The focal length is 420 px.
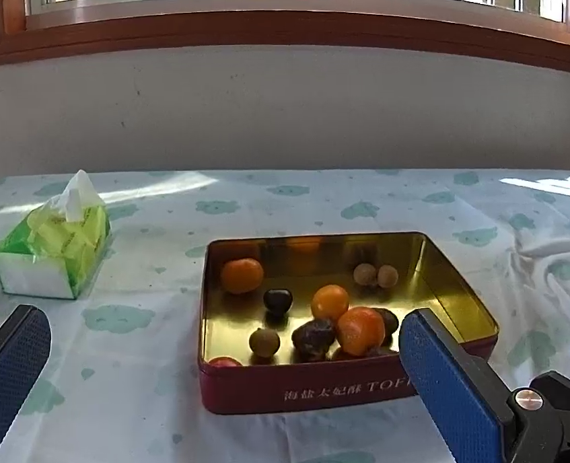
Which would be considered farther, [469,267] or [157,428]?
[469,267]

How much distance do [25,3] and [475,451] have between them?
106.8 cm

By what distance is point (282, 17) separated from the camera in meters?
0.706

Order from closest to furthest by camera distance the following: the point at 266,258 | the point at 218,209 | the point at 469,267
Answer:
the point at 266,258
the point at 469,267
the point at 218,209

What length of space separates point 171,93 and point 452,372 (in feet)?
2.582

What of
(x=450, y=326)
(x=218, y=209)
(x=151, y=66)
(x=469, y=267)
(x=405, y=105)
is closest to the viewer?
(x=450, y=326)

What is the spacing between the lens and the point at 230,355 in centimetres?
33.8

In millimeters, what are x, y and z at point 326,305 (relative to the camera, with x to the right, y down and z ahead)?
(38, 67, 367)

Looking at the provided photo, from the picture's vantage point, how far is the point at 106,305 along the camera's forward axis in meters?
0.382

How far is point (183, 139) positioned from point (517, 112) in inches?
29.85

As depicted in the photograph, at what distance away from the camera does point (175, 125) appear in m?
0.795

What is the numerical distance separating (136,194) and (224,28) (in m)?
0.359

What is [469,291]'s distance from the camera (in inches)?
13.71

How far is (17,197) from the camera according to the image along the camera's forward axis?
1.936ft

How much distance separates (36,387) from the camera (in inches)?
10.81

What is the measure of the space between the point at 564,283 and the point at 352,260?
281mm

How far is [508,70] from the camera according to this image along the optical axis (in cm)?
78.1

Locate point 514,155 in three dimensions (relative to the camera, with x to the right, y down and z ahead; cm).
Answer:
(55.4, -16.4, 87.0)

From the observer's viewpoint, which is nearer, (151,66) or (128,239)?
(128,239)

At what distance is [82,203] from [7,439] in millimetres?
289

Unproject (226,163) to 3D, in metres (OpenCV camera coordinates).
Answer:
(-0.119, -0.140, 0.836)

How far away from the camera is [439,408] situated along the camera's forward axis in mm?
92

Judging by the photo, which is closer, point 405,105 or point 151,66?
point 151,66
